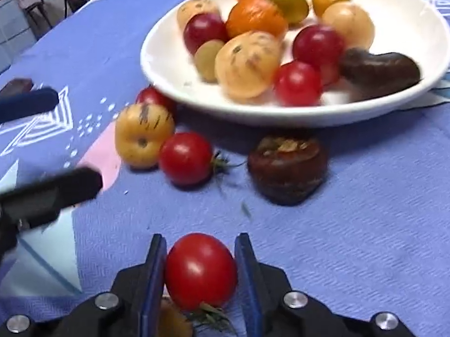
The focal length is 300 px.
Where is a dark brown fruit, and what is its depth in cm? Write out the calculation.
Pixel: (286, 170)
Opposite edges: (248, 168), (326, 173)
Size in the image = √((326 - 248)² + (173 - 168)²) = 78 px
Real size ≈ 3.9 cm
Depth = focal length × real size / size in the image = 300 × 3.9 / 78 = 15.0 cm
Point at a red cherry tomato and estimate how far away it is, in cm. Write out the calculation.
Pixel: (185, 154)
Opposite edges: (186, 132), (186, 186)
Size in the image = 186 - 132 = 54 px
Real size ≈ 3.0 cm
Depth = focal length × real size / size in the image = 300 × 3.0 / 54 = 16.7 cm
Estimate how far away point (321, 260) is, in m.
0.13
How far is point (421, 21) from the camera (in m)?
0.18
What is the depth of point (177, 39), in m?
0.27
